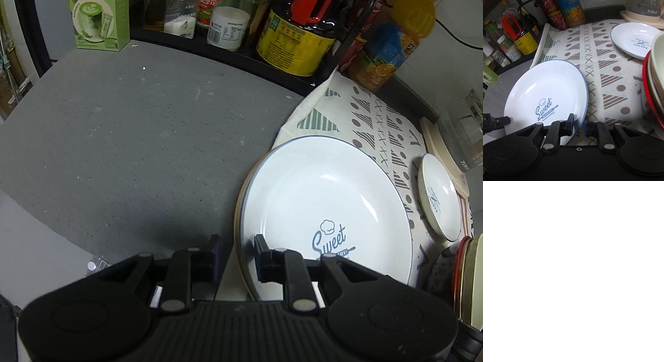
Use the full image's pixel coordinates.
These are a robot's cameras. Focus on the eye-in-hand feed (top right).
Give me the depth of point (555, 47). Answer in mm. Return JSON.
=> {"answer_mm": 331}
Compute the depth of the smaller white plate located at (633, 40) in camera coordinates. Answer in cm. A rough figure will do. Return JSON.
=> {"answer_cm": 23}
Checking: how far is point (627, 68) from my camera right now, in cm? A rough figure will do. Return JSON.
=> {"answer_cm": 20}
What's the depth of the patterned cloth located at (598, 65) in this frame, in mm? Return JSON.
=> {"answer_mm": 230}
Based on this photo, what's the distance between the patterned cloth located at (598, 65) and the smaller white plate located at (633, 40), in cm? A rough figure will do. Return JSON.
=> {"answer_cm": 14}
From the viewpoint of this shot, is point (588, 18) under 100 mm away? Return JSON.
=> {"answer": false}
